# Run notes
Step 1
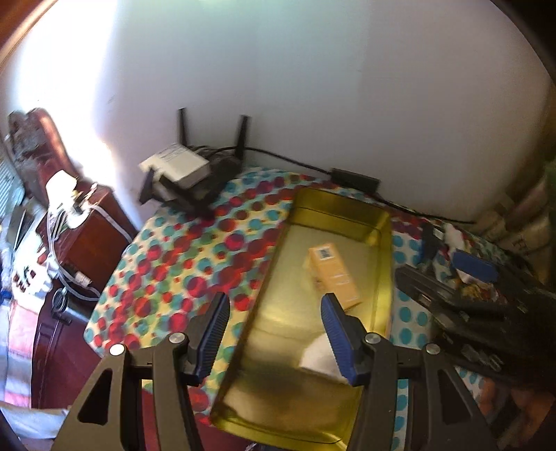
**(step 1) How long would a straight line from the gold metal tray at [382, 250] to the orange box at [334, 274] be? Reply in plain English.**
About 11.4cm, straight-line.

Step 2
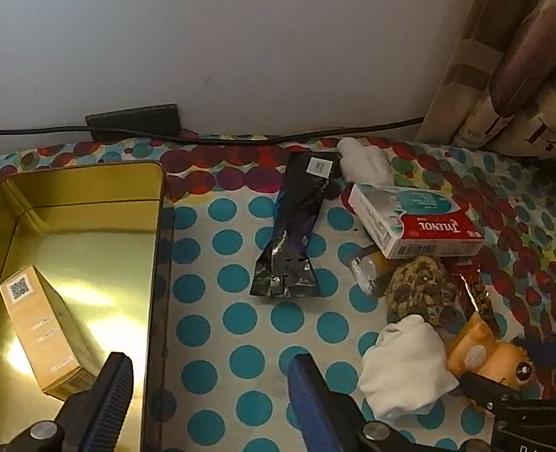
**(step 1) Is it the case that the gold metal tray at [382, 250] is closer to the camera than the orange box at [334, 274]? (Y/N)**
N.

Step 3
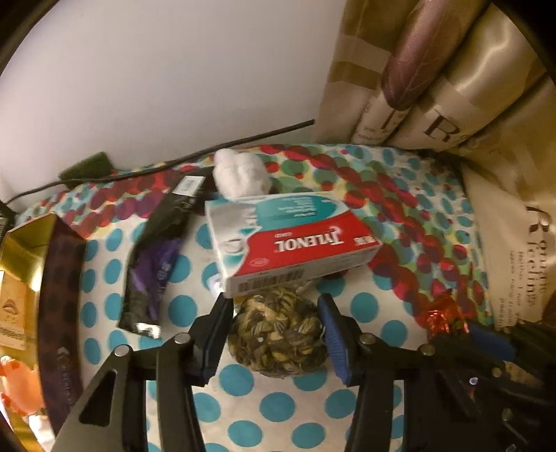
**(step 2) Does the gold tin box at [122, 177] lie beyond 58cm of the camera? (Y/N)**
N.

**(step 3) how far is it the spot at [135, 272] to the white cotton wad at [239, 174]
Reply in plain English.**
My estimate is 10.7cm.

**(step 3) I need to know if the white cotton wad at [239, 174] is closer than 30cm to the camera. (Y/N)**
Y.

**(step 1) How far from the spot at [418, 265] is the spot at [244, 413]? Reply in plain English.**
They're about 32.8cm apart.

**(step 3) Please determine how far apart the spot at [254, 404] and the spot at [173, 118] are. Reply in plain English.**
Best guess: 26.9cm.

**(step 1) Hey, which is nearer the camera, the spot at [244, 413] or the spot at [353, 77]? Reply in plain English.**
Should be the spot at [244, 413].

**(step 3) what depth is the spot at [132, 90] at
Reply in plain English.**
13.9cm from the camera.

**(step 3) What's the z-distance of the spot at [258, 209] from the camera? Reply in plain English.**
13.9cm or so.

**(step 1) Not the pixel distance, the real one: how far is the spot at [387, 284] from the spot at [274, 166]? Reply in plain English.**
Somewhere around 31.2cm.

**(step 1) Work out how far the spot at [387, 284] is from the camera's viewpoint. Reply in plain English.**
The camera is 23.7cm from the spot at [387, 284].

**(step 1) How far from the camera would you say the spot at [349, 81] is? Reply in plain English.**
The spot at [349, 81] sits about 24.7cm away.

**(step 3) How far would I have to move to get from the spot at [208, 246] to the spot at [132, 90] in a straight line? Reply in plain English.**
It's about 18.2cm.

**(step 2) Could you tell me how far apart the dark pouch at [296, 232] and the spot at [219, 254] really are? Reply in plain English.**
6.3cm or so.

